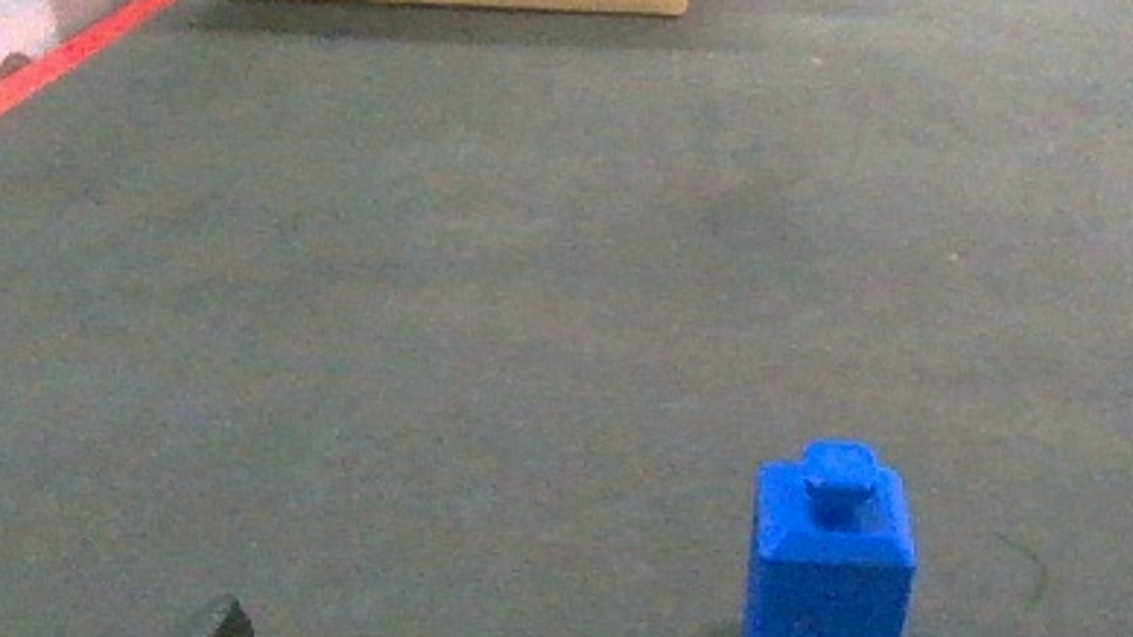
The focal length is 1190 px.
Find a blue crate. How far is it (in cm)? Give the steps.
Location: (830, 544)
Opposite edges: (748, 575), (908, 590)
Span in pixels = √((908 − 748)² + (590 − 575)²) = 161 px
Real span ≈ 4.6 cm
Distance from the camera = focal length × real span / span in pixels = 1190 × 4.6 / 161 = 34.0 cm
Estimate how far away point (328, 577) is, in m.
0.428
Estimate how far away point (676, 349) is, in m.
0.580
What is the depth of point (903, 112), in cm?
91.3
